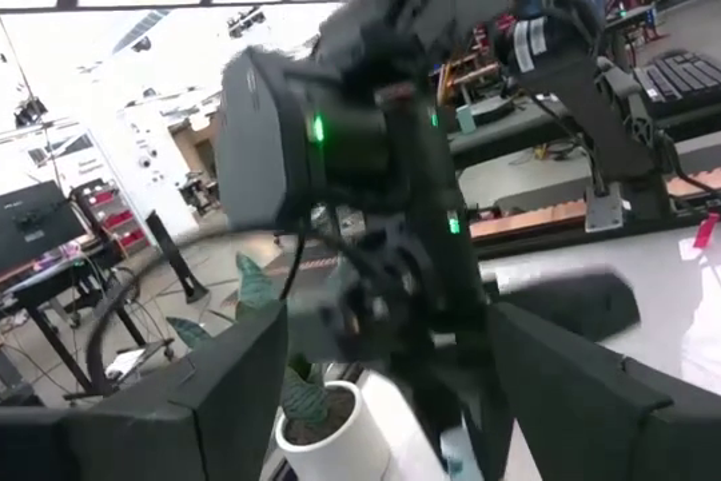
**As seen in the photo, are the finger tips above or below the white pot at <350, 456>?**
Above.

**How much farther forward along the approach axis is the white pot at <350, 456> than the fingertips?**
203 mm.

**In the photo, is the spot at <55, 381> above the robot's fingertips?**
No.

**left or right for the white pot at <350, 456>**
Left.

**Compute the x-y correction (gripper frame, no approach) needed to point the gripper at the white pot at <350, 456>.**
Left 13 mm, then down 256 mm.

